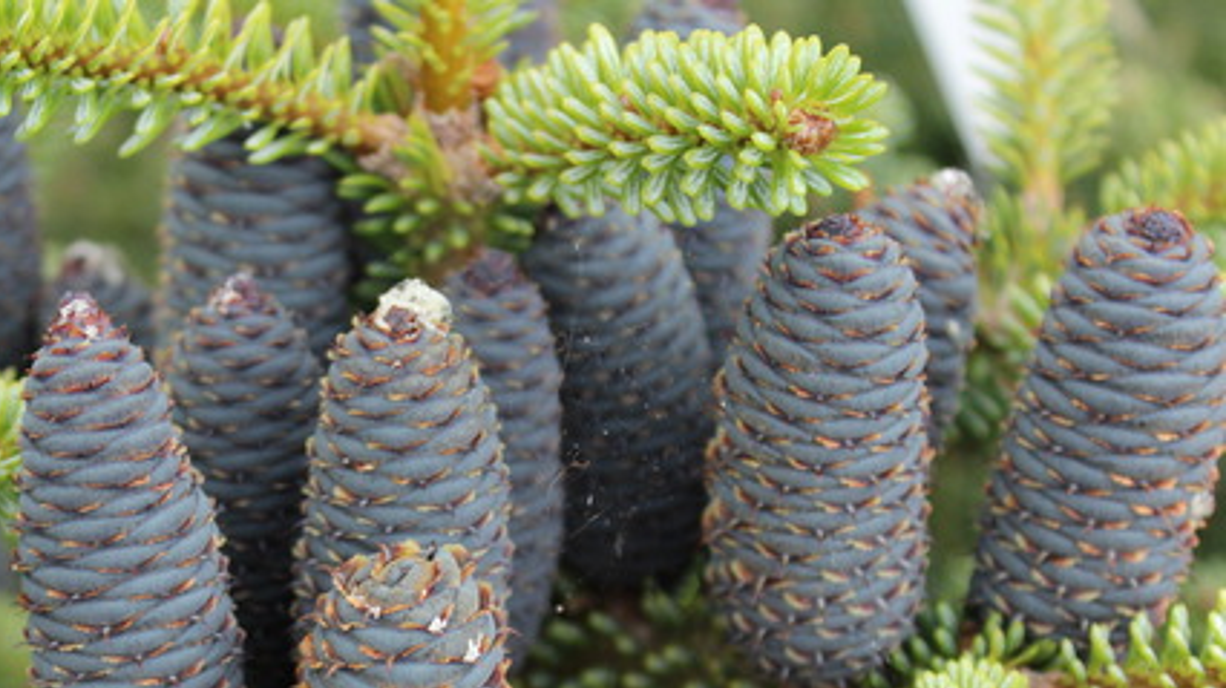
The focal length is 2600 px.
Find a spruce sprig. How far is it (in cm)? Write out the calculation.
Position in the image: (686, 125)
Edges: (493, 130), (879, 125)
Span in the image = sqrt((879 - 493)^2 + (130 - 125)^2) = 386 px
True span ≈ 4.4 cm
Distance from the camera = focal length * true span / span in the image = 2600 * 4.4 / 386 = 29.6 cm
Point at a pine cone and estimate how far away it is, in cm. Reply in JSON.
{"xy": [125, 580], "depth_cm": 28.6}
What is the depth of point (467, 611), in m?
0.277
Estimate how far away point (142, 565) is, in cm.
28.6
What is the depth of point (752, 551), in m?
0.311
